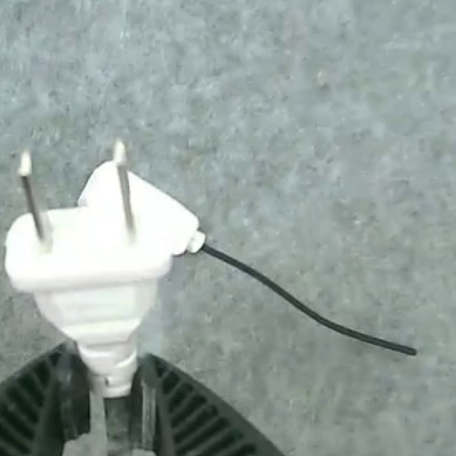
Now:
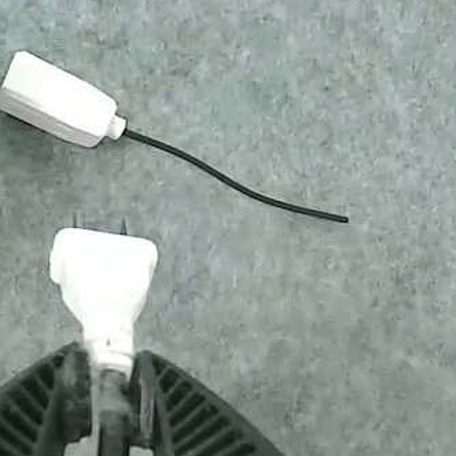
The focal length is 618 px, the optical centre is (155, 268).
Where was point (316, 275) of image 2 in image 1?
[375, 406]
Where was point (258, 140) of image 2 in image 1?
[335, 262]
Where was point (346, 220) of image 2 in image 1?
[415, 352]
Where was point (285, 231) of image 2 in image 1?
[349, 357]
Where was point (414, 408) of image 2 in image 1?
out of view
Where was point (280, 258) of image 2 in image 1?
[341, 385]
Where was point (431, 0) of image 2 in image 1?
out of view
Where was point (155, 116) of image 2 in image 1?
[234, 227]
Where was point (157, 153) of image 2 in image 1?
[230, 265]
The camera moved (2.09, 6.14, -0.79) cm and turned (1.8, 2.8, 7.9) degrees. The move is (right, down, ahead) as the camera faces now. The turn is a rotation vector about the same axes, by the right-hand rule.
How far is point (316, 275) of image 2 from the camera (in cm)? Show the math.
Same point in image 1: (375, 406)
Lens distortion: small
With the camera's turn undone = (375, 406) rotated by (-1.8, -2.8, -7.9) degrees = (361, 395)
Shift in y = 395 − 275 = 120 px
Pixels from centre = 395 − 268 = 127 px
Depth = (focal length × move down − pixels from centre × move ahead) ÷ shift = (618 × 6.14 − 127 × (-0.79)) ÷ 120 = (3794.52 − (-100.33)) ÷ 120 = 3894.85 ÷ 120 = 32.5 cm
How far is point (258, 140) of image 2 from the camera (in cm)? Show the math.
Same point in image 1: (335, 262)
Lens distortion: small
With the camera's turn undone = (335, 262) rotated by (-1.8, -2.8, -7.9) degrees = (302, 259)
Shift in y = 259 − 140 = 119 px
Pixels from centre = 259 − 268 = -9 px
Depth = (focal length × move down − pixels from centre × move ahead) ÷ shift = (618 × 6.14 − (-9) × (-0.79)) ÷ 119 = (3794.52 − 7.11) ÷ 119 = 3787.41 ÷ 119 = 31.8 cm
